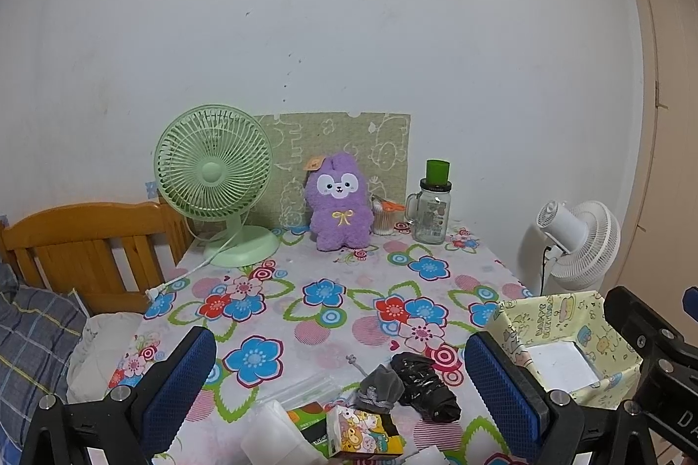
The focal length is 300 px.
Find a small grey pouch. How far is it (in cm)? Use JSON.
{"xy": [381, 389], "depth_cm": 29.7}
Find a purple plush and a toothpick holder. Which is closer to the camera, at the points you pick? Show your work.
Purple plush: at (339, 209), depth: about 64.1 cm
Toothpick holder: at (383, 219), depth: about 71.1 cm
Depths: 64.1 < 71.1
Closer: purple plush
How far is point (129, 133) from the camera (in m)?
0.608
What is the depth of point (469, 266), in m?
0.593
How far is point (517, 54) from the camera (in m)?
0.615
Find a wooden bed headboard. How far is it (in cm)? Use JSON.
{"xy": [85, 249], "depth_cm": 68.0}
